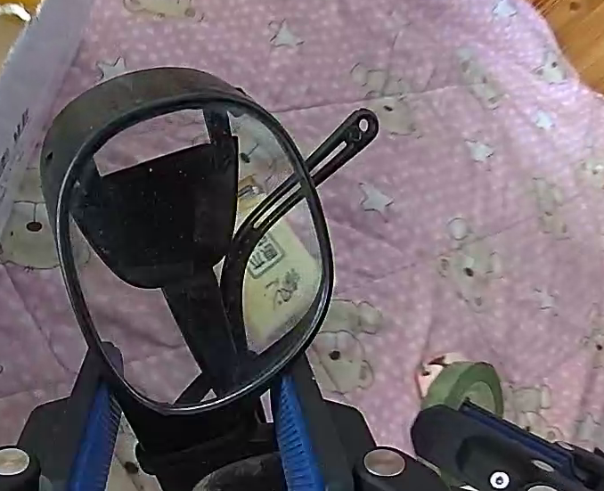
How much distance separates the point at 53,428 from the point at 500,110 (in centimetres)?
45.8

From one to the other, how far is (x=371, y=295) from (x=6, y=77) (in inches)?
9.66

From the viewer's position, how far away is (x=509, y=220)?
1.372 ft

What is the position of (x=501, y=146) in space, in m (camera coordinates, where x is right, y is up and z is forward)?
(0.172, 0.080, 0.438)

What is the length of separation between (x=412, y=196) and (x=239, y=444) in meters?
0.282

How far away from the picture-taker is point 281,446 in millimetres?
107

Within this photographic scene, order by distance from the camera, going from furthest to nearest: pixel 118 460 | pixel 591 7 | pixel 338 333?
pixel 591 7 > pixel 338 333 > pixel 118 460

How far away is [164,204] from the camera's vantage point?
100 mm

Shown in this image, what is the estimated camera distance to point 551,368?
39.6 cm

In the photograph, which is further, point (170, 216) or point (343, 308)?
point (343, 308)

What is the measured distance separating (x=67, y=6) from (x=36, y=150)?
0.100 m

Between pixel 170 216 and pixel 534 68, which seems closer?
pixel 170 216

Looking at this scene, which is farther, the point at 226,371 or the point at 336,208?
the point at 336,208

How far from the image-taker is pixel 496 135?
441 millimetres

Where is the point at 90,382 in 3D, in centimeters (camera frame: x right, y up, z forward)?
(-4.0, -2.7, 9.8)

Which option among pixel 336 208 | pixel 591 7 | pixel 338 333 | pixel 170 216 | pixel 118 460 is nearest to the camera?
pixel 170 216

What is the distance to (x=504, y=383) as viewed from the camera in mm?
367

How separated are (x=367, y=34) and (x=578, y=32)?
287mm

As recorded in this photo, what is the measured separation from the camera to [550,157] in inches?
18.72

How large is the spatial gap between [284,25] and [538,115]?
26.9 cm

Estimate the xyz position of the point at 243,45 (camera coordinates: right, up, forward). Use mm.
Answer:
(-36, 134, 350)

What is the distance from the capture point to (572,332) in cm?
41.8

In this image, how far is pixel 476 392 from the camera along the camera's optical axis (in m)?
0.195
